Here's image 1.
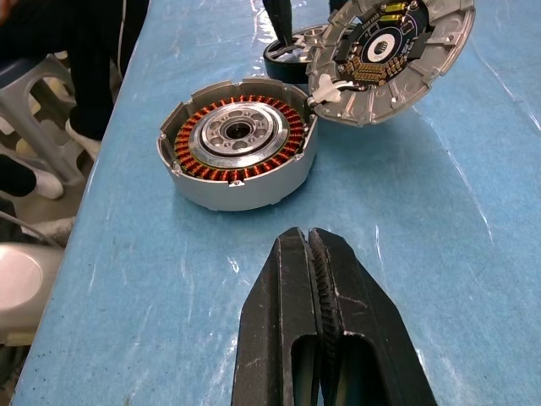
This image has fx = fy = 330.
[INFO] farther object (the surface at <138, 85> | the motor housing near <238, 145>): surface at <138, 85>
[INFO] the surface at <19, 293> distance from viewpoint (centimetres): 31.0
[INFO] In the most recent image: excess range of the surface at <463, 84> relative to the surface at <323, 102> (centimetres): 6.0
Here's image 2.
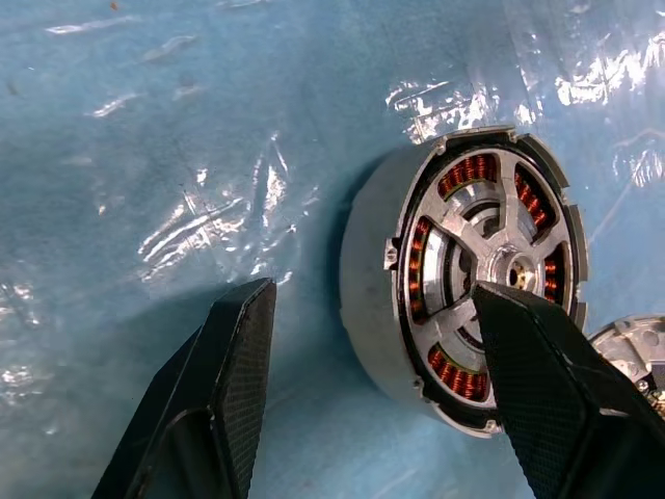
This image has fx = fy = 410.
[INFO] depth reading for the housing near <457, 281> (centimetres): 11.6
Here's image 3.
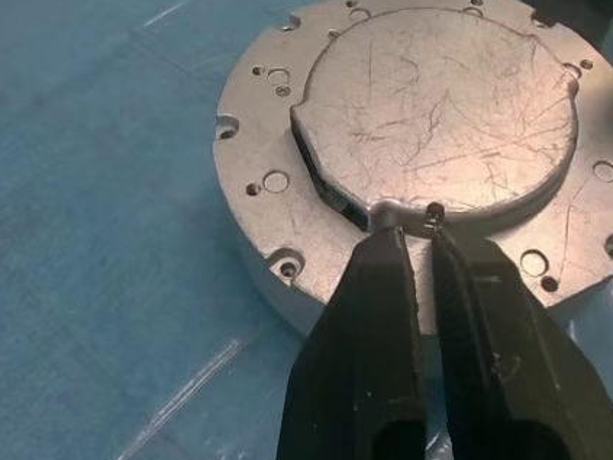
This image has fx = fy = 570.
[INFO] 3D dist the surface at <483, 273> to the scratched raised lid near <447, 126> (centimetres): 4.7
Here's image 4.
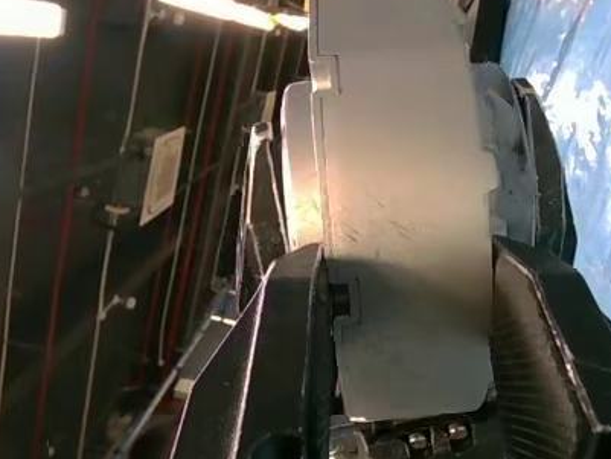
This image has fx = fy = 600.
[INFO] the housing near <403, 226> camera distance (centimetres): 8.8
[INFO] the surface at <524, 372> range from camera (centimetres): 7.6
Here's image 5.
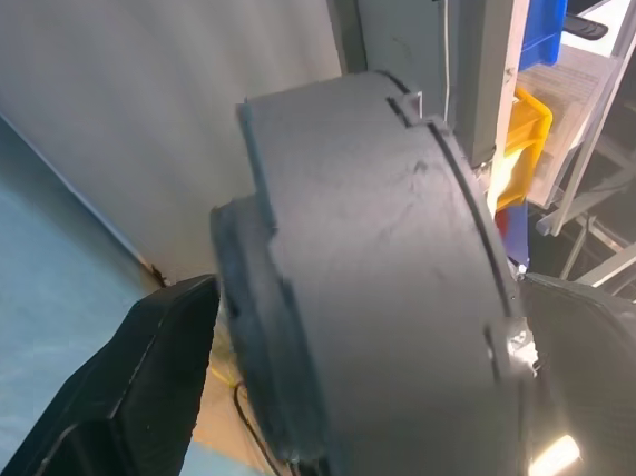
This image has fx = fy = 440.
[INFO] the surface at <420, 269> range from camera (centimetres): 7.0
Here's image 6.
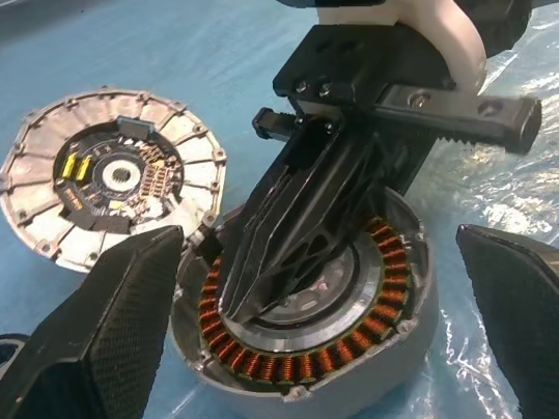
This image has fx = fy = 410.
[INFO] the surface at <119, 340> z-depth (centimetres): 6.7
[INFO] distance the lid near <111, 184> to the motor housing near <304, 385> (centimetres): 10.7
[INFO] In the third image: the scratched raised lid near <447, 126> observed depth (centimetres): 11.6
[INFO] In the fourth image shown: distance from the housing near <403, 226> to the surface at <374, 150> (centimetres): 1.2
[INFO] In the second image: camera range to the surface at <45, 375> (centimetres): 8.9
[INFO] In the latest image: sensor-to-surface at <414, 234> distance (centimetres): 13.7
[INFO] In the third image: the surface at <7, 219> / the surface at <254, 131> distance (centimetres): 8.0
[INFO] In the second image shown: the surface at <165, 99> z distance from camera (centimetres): 10.3
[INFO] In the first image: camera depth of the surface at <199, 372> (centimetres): 14.9
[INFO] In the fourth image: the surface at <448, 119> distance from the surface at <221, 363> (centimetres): 4.8
